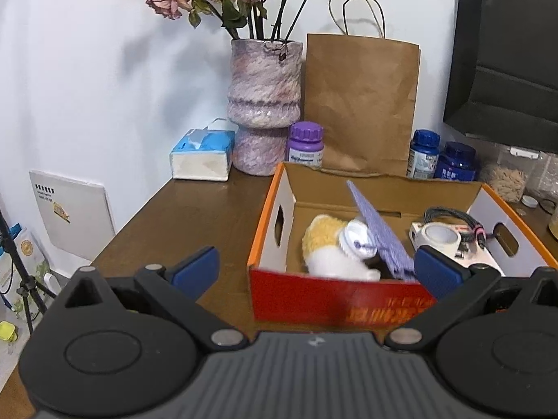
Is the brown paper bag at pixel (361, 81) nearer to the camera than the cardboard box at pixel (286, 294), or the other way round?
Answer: It looks like the cardboard box is nearer.
